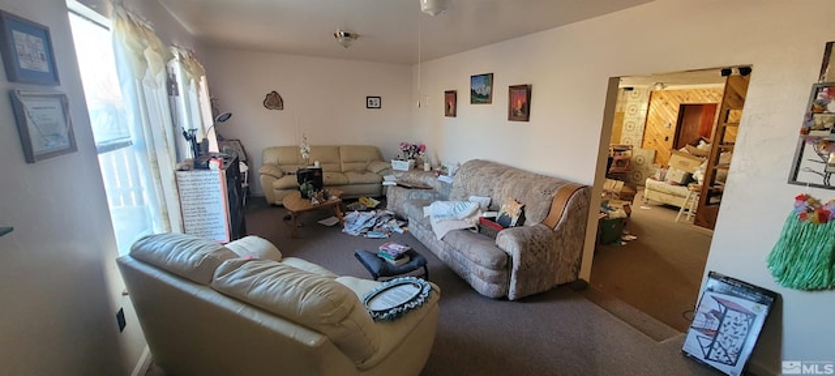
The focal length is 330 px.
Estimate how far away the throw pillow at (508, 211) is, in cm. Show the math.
Edge pixels: (496, 218), (525, 218)
Physical size ≈ 27.1 cm
Size in pixels = 525 - 496 = 29 px
Depth = focal length × physical size / size in pixels = 330 × 27.1 / 29 = 308.4 cm
